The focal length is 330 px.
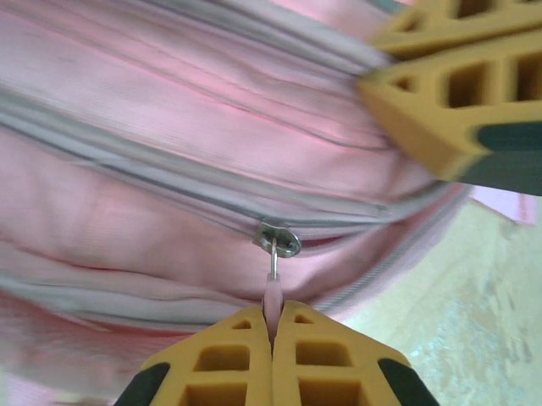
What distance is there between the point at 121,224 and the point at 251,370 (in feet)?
0.342

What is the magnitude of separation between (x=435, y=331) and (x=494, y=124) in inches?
8.39

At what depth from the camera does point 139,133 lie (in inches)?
5.15

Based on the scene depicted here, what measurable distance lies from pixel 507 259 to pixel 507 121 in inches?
10.43

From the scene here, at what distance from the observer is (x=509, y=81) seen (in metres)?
0.066

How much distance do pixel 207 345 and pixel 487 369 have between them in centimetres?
26.4

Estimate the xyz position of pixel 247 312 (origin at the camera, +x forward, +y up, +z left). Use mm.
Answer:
(86, -28, 5)

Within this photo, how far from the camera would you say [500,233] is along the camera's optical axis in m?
0.271

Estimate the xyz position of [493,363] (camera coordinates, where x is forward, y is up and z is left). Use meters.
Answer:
(0.248, -0.121, -0.170)

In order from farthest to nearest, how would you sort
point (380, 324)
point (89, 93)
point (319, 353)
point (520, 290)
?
point (520, 290), point (380, 324), point (89, 93), point (319, 353)

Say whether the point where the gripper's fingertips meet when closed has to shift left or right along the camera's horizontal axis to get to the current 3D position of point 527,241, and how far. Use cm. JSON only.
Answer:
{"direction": "right", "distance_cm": 22.0}

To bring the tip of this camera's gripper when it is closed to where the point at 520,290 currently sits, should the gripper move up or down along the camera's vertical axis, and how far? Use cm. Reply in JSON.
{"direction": "down", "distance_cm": 3.7}

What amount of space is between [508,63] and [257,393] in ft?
0.259

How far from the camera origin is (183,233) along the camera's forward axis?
15.0 cm

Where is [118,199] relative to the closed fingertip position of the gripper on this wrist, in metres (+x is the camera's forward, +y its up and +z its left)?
(0.049, 0.036, 0.066)

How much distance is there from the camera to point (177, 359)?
0.065 meters

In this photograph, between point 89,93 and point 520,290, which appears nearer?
point 89,93

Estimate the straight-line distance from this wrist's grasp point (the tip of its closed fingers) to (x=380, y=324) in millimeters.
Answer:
148

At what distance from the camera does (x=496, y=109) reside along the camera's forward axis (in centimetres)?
6.3

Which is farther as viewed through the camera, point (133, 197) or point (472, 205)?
point (472, 205)

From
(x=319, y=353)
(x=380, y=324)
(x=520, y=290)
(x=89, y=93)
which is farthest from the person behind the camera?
(x=520, y=290)

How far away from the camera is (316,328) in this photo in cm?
7.7

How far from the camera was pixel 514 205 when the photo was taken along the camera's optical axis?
28.1 centimetres

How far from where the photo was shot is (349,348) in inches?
2.68

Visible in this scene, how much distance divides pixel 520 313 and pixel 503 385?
5.8 centimetres

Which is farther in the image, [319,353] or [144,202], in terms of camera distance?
[144,202]

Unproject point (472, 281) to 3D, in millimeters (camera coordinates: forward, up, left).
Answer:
(251, -60, -156)
